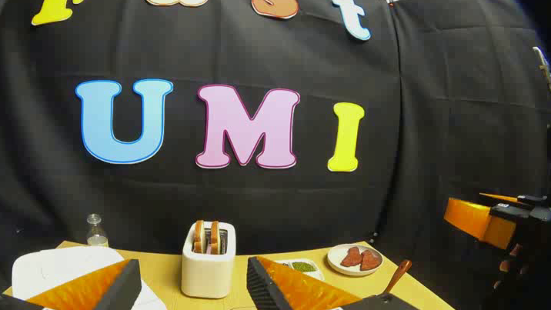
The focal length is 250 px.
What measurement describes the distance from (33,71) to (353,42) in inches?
47.38

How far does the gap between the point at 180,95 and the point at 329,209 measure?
69.2 centimetres

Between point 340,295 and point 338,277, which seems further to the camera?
point 338,277

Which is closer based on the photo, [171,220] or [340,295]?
[340,295]

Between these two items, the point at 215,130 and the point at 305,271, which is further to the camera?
the point at 215,130

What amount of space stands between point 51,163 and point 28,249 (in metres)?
0.45

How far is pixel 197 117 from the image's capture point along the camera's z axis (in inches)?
29.04

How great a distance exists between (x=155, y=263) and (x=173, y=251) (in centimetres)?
11.9

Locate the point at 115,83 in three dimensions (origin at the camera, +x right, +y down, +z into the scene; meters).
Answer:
(-0.494, -0.269, 0.634)

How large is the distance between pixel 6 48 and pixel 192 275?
1.08 metres

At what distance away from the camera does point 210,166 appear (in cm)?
76.2

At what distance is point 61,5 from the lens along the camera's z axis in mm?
483

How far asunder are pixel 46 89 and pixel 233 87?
66.3 cm

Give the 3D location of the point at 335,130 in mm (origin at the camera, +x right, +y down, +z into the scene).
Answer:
(217, -95, 859)

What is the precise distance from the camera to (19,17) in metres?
0.39

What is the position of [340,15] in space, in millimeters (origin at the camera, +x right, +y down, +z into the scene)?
(314, -603, 819)

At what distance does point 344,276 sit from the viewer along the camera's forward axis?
662 millimetres

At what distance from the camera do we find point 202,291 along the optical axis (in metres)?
0.50

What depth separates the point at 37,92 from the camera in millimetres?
511

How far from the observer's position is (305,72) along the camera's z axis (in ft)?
2.68

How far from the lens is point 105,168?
0.64m
